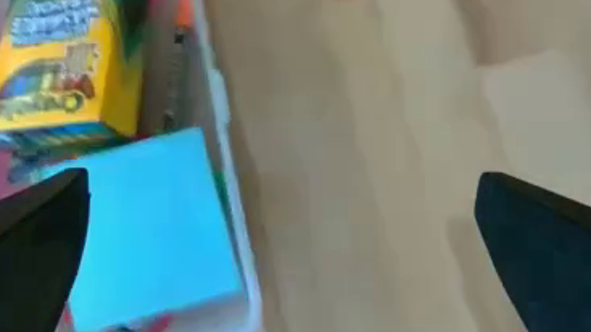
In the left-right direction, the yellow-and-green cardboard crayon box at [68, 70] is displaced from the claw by 3.7 inches left.
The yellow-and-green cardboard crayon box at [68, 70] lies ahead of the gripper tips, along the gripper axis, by 5.4 inches.
